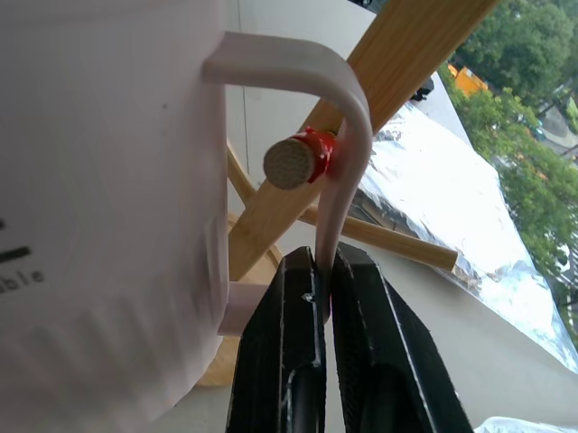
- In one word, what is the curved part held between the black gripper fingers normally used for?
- Holding
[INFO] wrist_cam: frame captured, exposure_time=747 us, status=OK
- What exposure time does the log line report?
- 747 us
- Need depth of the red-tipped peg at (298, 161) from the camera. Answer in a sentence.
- The camera is 73 mm from the red-tipped peg at (298, 161).
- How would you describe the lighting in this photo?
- The scene appears to be lit by daylight, with bright reflections on the foil-like sheet.
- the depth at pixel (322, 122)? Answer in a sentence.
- Its depth is about 101 mm.
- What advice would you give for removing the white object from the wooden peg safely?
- Keep a steady grip on the handle and slide it gently along the peg until it clears the end.
